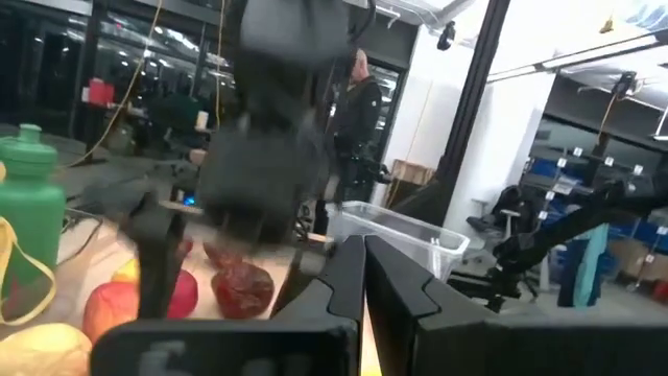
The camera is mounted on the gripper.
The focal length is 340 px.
At what distance from the camera does the spot at pixel column 575, row 170 appear? In m, please. A rough figure will do.
The estimated depth of the spot at pixel column 575, row 170 from the camera is 4.0m.

Checking: how far is the spot at pixel column 647, row 21 from my camera right now? In m, please. A rough figure will do.
The estimated depth of the spot at pixel column 647, row 21 from the camera is 2.5m.

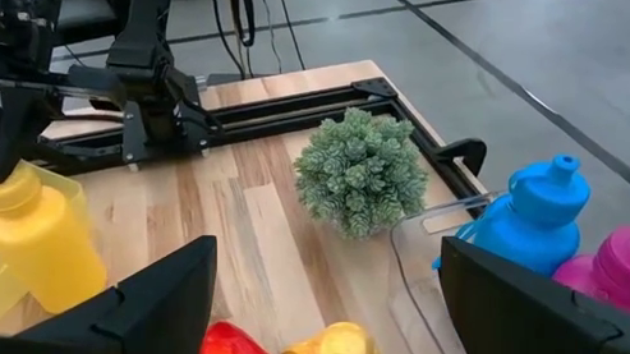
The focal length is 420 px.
At what distance from the camera does the spot at pixel column 244, row 123 appear? In m, please. A rough figure will do.
The estimated depth of the spot at pixel column 244, row 123 from the camera is 0.7m.

Checking: how far is the spot at pixel column 275, row 4 from my camera right now? In m, please. A rough figure will do.
The estimated depth of the spot at pixel column 275, row 4 from the camera is 3.3m.

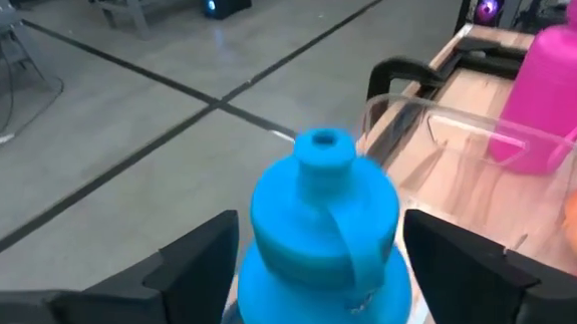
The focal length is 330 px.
At what distance from the camera does the spot at pixel column 310, row 87 appear? In m, please. A rough figure will do.
The estimated depth of the spot at pixel column 310, row 87 from the camera is 2.2m.

Checking: how far is the spot at pixel column 374, row 26 from my camera right now? In m, please. A rough figure will do.
The estimated depth of the spot at pixel column 374, row 26 from the camera is 2.9m.

